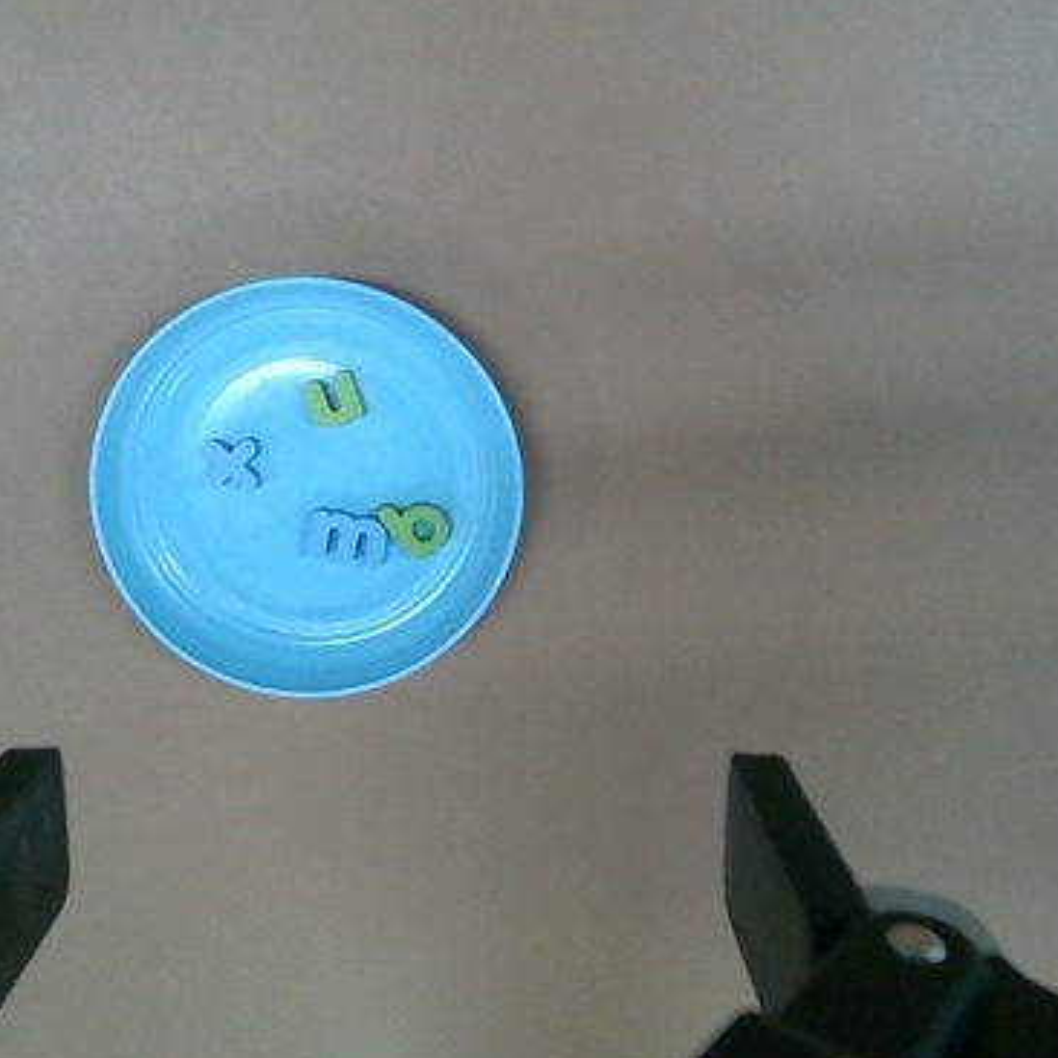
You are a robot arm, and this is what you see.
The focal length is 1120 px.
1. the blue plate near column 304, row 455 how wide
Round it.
approximately 20 cm
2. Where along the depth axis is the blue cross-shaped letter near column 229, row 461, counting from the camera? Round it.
approximately 53 cm
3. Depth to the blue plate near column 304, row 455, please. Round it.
approximately 54 cm
